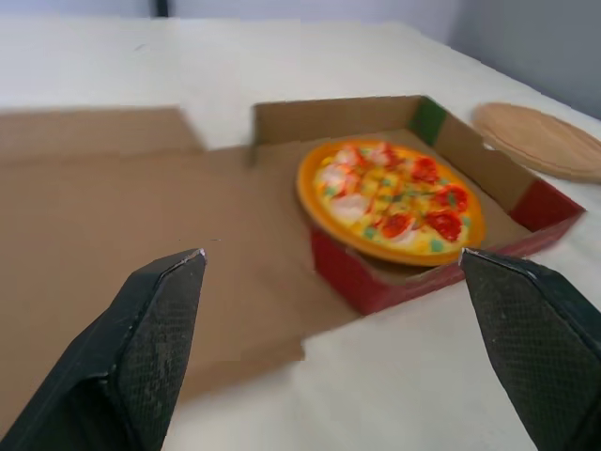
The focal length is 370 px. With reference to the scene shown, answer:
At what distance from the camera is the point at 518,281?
7.7 centimetres

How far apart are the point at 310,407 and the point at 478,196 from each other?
26.9 centimetres

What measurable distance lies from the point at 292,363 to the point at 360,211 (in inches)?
5.06

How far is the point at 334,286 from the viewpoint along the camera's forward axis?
0.795 ft

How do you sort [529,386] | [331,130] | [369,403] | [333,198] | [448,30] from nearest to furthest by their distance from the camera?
[529,386] → [369,403] → [333,198] → [331,130] → [448,30]

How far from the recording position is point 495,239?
321 millimetres

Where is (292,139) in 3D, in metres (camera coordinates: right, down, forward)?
(-0.012, -0.082, 0.372)

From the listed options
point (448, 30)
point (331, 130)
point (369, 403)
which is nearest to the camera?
point (369, 403)

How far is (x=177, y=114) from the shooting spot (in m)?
0.330

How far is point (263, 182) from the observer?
316 mm

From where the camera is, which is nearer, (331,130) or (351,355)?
(351,355)

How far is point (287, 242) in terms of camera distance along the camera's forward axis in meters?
0.268

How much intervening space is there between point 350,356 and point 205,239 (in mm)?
122

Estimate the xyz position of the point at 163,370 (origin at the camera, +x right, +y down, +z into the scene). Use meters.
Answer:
(-0.027, 0.028, 0.072)

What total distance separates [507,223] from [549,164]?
154 millimetres

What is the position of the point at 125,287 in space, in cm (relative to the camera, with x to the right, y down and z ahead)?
(-3.5, 1.3, 7.3)

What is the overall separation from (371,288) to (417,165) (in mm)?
170

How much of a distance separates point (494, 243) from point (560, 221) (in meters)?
0.057

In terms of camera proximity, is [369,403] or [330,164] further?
[330,164]

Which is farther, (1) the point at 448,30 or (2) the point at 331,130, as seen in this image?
(1) the point at 448,30

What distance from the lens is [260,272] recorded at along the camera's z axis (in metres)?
0.242

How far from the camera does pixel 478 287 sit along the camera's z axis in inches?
3.69

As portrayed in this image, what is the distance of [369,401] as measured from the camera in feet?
0.642
